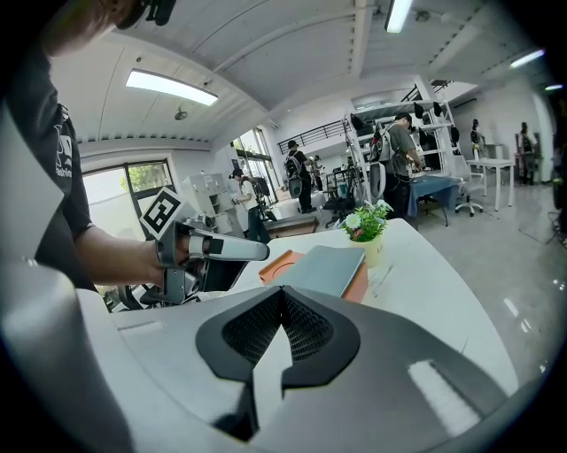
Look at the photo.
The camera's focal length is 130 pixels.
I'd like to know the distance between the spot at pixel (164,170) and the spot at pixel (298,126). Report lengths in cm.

657.2cm

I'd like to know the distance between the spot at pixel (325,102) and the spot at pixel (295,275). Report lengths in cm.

856.2cm

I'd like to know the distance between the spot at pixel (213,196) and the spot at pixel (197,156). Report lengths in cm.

125.5cm

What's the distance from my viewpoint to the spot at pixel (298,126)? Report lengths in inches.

247.6in

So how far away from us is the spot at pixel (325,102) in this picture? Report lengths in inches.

216.3in

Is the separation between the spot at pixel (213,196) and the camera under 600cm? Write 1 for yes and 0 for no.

1

